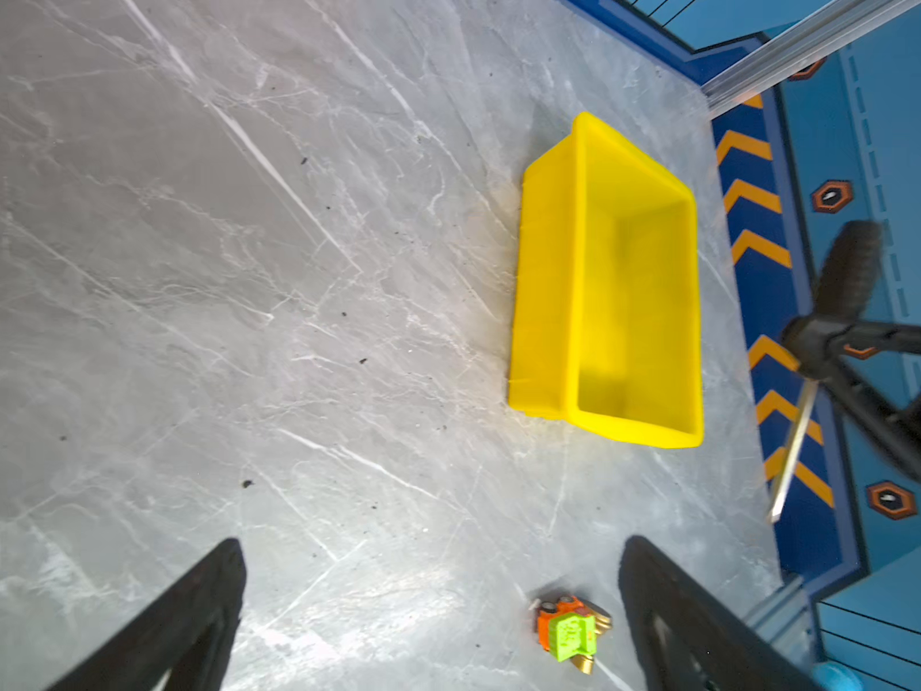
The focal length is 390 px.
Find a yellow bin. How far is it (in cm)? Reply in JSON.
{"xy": [605, 341], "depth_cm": 39.9}
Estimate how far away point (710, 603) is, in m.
0.072
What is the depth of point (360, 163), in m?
0.289
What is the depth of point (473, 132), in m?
0.349
